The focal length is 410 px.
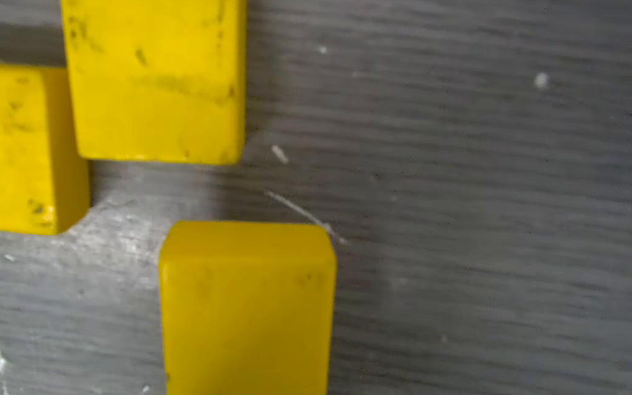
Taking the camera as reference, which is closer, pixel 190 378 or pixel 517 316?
pixel 190 378

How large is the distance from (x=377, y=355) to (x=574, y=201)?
5.2 cm

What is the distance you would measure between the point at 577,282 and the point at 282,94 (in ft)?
0.24

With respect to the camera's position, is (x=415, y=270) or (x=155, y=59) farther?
(x=415, y=270)

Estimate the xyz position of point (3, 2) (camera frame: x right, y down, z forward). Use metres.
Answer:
(-0.061, -0.035, 0.074)

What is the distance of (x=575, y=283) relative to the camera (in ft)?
0.32

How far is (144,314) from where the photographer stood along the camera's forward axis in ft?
0.31

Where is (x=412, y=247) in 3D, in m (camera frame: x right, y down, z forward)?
(0.020, 0.010, 0.092)

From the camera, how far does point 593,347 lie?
0.333 ft

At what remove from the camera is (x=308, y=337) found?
6.9 cm

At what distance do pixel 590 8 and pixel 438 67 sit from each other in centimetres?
2.6

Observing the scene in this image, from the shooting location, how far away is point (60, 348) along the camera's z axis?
3.80 inches

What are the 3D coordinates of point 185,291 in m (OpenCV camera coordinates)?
(-0.022, 0.015, 0.066)

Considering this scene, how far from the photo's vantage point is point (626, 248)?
94 mm

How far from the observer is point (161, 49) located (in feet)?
0.22

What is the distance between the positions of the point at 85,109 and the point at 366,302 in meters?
0.07

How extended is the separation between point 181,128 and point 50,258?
0.164 ft

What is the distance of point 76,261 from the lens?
9.0cm

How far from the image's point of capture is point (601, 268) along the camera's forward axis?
0.10 m

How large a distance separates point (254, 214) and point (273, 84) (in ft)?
0.09
